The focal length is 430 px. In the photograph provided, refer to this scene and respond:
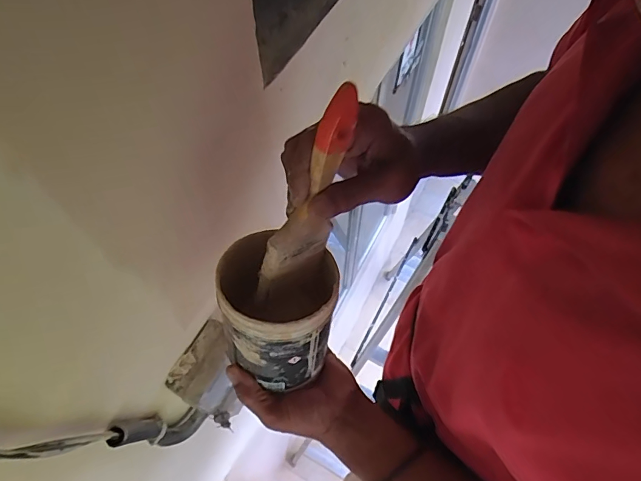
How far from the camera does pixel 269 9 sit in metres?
0.57

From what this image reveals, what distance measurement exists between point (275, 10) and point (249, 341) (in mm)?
449

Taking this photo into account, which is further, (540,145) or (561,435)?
(540,145)

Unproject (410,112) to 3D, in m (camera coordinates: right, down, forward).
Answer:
(0.323, -0.458, 1.550)

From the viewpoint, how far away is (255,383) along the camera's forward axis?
1.330 ft

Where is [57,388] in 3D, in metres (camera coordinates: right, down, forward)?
(-0.243, 0.136, 0.399)

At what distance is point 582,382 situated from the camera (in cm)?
19.7

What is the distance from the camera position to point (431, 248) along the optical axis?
1.02 metres

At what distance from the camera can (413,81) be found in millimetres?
1426

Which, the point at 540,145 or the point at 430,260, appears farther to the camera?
the point at 430,260

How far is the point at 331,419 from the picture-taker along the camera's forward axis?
0.42m

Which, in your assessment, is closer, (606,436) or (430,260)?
(606,436)

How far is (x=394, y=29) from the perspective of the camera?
2.849ft

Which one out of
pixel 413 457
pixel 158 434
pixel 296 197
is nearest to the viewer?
pixel 296 197

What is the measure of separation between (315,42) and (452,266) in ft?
1.22

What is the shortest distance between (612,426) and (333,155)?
21.3 cm

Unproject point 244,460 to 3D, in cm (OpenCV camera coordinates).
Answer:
(-22.7, 66.2, 130.3)

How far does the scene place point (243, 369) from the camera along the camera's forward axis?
404mm

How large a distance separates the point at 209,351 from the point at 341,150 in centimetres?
42.4

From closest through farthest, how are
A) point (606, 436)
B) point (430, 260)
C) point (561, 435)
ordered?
point (606, 436) < point (561, 435) < point (430, 260)

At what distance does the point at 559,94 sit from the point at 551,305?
0.439 feet

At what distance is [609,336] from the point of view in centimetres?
18.3

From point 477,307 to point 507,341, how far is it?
2.01 inches
